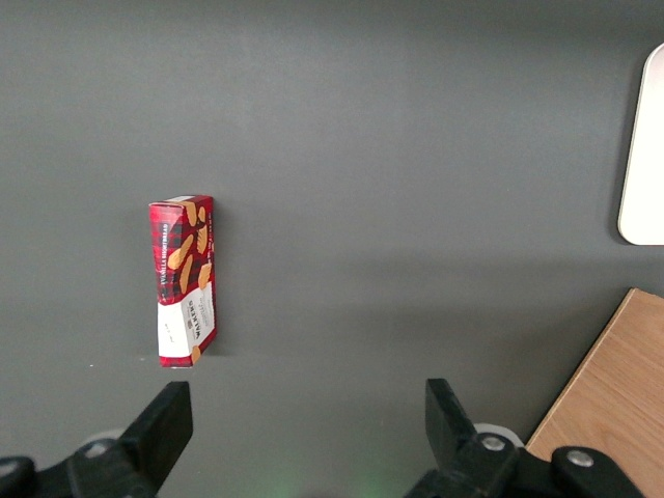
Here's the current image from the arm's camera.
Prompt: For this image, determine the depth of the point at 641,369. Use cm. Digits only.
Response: 50.5

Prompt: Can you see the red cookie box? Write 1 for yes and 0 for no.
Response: 1

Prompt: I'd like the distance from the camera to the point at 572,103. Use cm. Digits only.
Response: 51.3

